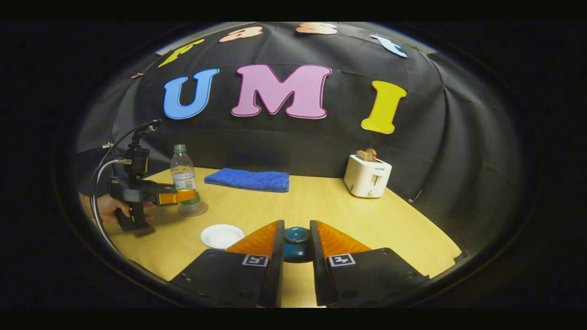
est. distance the pale wooden table near (323, 207) to the round white saucer near (222, 235) ... 30.1 centimeters
distance from the folded blue towel near (248, 179) to the dark teal ceramic teacup lid near (296, 235) ... 47.2 centimeters
3D distance between the white toaster near (368, 178) and the round coaster near (192, 209) ... 56.6 centimeters
